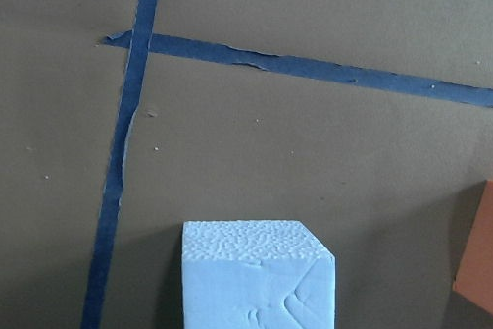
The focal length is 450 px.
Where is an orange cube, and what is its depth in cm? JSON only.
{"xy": [485, 278], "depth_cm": 21.3}
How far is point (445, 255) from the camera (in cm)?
23.4
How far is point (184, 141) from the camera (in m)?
0.23
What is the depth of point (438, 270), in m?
0.23
